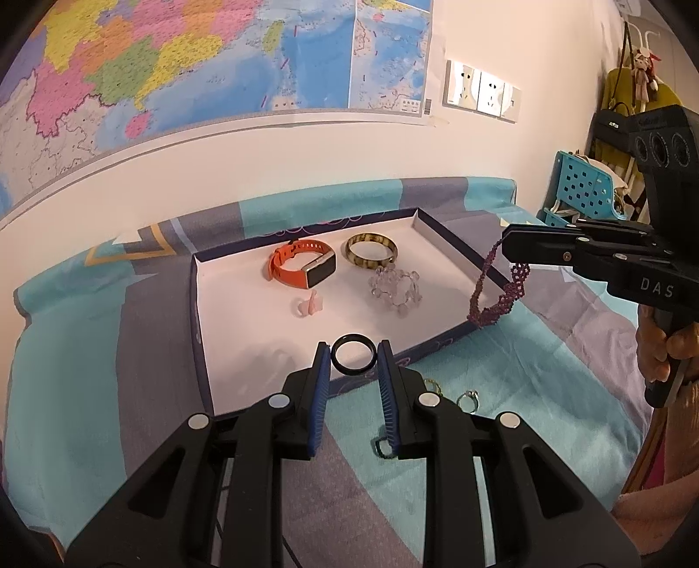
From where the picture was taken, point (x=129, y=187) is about 23.3cm away.
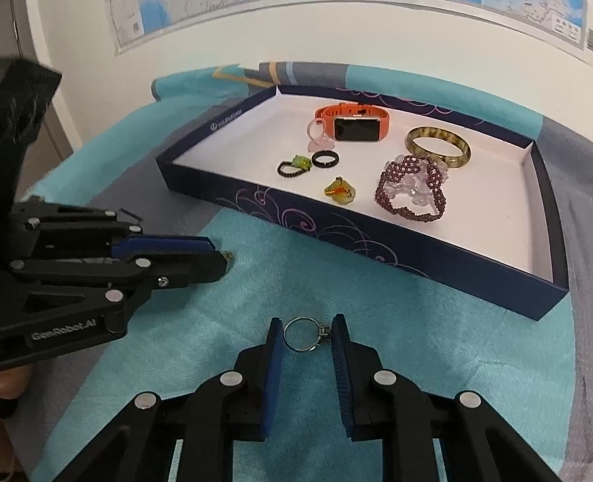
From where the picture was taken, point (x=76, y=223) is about 12.0cm away.
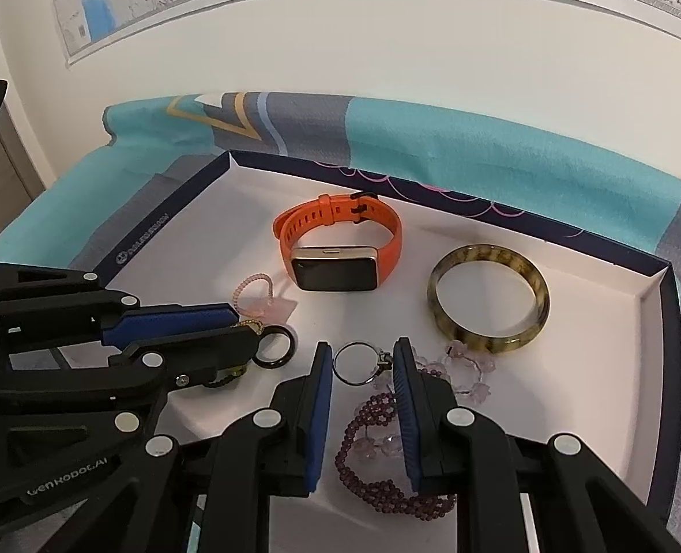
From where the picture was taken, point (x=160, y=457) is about 6.5cm away.
